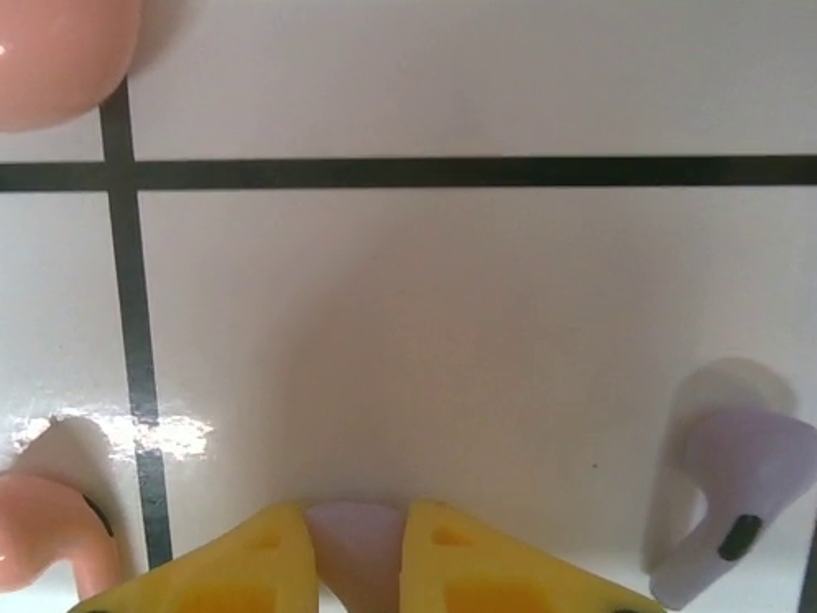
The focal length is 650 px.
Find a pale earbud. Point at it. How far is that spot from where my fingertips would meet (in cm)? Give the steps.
Where the fingertips would meet: pixel (359, 543), depth ≈ 9.3 cm
Pale earbud: pixel (752, 460), depth ≈ 8.4 cm
Forward = object depth - fingertip depth = 8.4 - 9.3 = -0.9 cm
Right of the fingertips ≈ 5.1 cm
Down from the fingertips ≈ -1.4 cm
Straight-line distance = √(forward² + right² + down²) = √((-0.9)² + 5.1² + (-1.4)²) = 5.4 cm
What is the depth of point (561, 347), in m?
0.089
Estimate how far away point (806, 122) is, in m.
0.080
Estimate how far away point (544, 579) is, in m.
0.070
